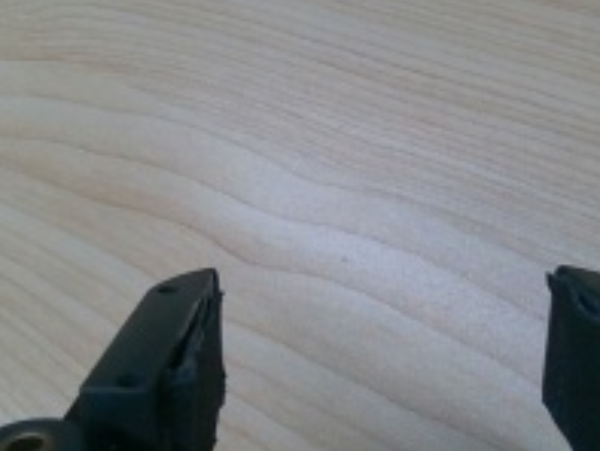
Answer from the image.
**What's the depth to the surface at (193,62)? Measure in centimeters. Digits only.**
21.1

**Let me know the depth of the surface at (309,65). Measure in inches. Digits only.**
7.8

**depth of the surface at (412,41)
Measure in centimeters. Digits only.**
19.2

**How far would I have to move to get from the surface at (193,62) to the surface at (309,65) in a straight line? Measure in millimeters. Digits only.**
38

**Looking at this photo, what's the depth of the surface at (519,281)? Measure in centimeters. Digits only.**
14.3

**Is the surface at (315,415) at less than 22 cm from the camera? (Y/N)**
Y

